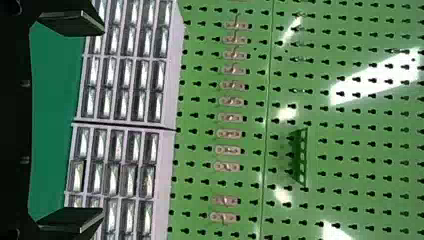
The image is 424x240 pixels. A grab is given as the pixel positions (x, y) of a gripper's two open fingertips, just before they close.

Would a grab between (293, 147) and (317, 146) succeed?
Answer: Yes

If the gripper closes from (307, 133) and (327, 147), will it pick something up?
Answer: No

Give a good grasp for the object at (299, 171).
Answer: [[294, 156], [314, 156]]

